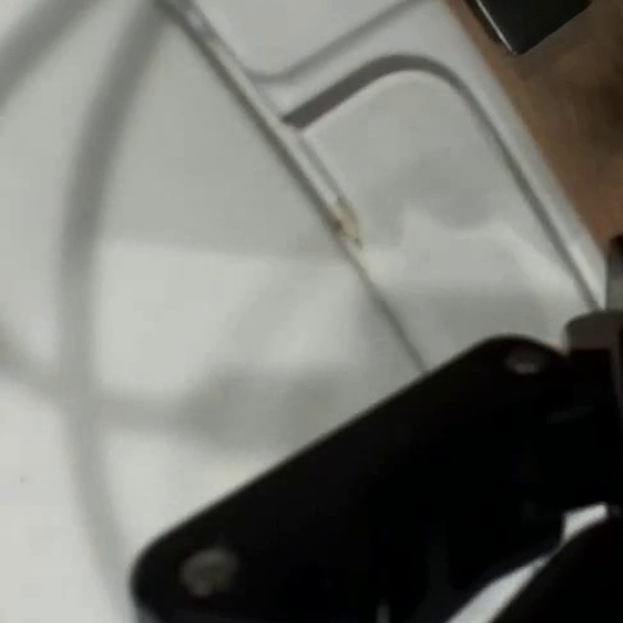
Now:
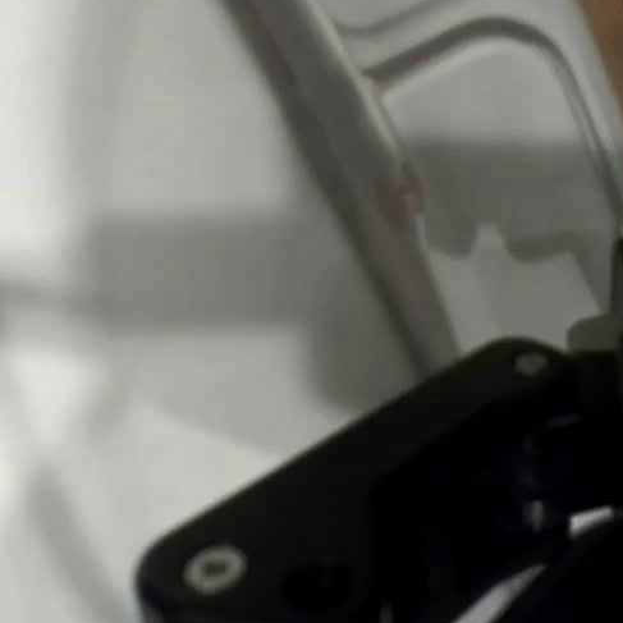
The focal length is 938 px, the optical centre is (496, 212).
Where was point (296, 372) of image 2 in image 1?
[263, 402]
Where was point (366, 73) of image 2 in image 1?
[285, 120]
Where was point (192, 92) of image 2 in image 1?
[134, 152]
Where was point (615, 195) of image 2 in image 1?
[530, 197]
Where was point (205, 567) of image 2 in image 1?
on the gripper
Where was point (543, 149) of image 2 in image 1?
[457, 163]
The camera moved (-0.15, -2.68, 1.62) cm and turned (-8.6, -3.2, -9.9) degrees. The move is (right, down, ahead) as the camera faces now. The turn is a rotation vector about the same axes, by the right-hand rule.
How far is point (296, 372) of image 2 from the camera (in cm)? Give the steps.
Same point in image 1: (263, 402)
Lens distortion: small
Corrected for the turn = (263, 402) rotated by (8.6, 3.2, 9.9) degrees = (305, 221)
Shift in y = 221 − 372 = -151 px
Pixels from centre = 221 − 212 = 9 px
Depth = (focal length × move down − pixels from centre × move ahead) / shift = (938 × (-2.68) − 9 × 1.62) / (-151) = (-2513.84 − 14.58) / (-151) = -2528.42 / (-151) = 16.7 cm
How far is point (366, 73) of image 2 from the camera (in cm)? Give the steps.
Same point in image 1: (285, 120)
Lens distortion: small
Corrected for the turn = (285, 120) rotated by (8.6, 3.2, 9.9) degrees = (365, -54)
Shift in y = -54 − 73 = -127 px
Pixels from centre = -54 − 212 = -266 px
Depth = (focal length × move down − pixels from centre × move ahead) / shift = (938 × (-2.68) − (-266) × 1.62) / (-127) = (-2513.84 − (-430.92)) / (-127) = -2082.92 / (-127) = 16.4 cm
